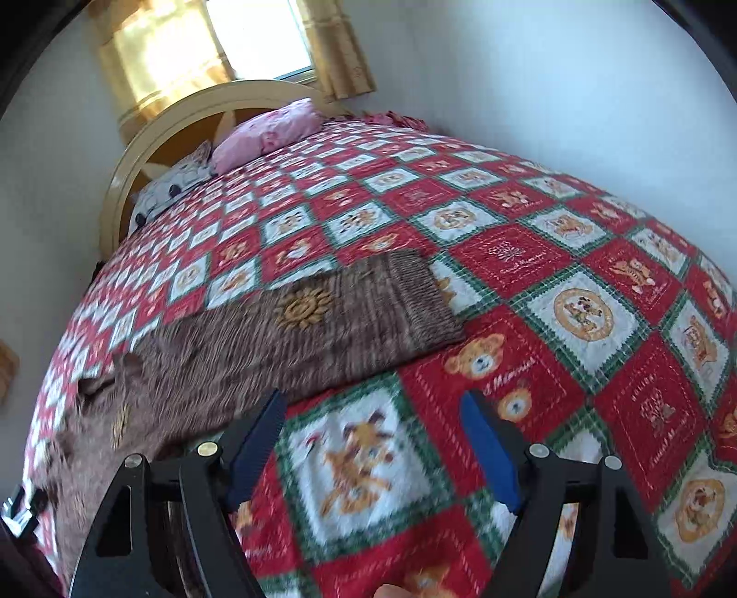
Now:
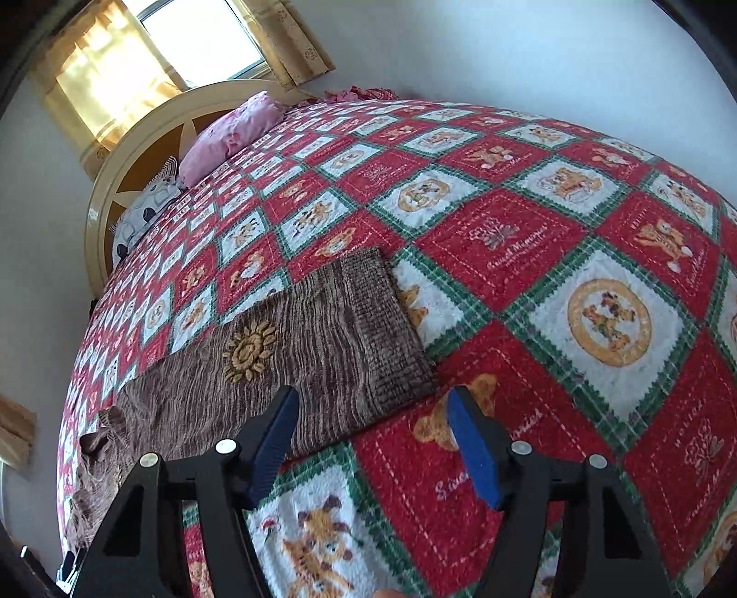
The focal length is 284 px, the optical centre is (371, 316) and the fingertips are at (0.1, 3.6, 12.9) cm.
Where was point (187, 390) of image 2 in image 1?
[231, 335]
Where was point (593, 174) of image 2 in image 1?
[588, 222]
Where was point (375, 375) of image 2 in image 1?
[419, 325]
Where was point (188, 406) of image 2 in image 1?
[231, 348]
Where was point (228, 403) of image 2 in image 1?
[280, 344]
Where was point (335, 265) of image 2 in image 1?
[382, 257]
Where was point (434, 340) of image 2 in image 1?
[460, 311]
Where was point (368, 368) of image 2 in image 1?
[413, 322]
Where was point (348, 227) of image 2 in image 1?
[391, 233]
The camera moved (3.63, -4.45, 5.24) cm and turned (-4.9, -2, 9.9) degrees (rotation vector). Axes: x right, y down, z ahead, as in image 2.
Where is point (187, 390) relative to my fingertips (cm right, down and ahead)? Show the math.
In image 1: (231, 335)
Lens distortion: too large to triangulate
Depth by eye: about 19.9 cm
Right of the camera: about -15.8 cm
Down from the camera: about 6.3 cm
From the fingertips = (right, down, depth) - fingertips = (-15.8, 6.3, 19.9) - (0.1, 3.6, 12.9) = (-15.9, 2.7, 7.0) cm
Would closing now pinch that exact spot? no
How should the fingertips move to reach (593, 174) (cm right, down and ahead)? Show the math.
In image 1: (588, 222)
Lens distortion: significant, but it mostly cancels in the depth
Without the rotation = (588, 222) rotated by (4.9, 2, -9.9) degrees = (590, 151)
Parallax in y = 151 - 174 = -23 px
Pixels from centre = 151 - 316 = -165 px
Depth = (focal length * move down - pixels from centre * move ahead) / parallax = (284 * (-4.45) - (-165) * 5.24) / (-23) = (-1263.8 - (-864.6)) / (-23) = -399.2 / (-23) = 17.4 cm
Right of the camera: about 20.3 cm
Down from the camera: about -13.2 cm
From the fingertips = (right, down, depth) - fingertips = (20.3, -13.2, 17.4) - (0.1, 3.6, 12.9) = (20.2, -16.8, 4.5) cm
Would closing now pinch that exact spot? no
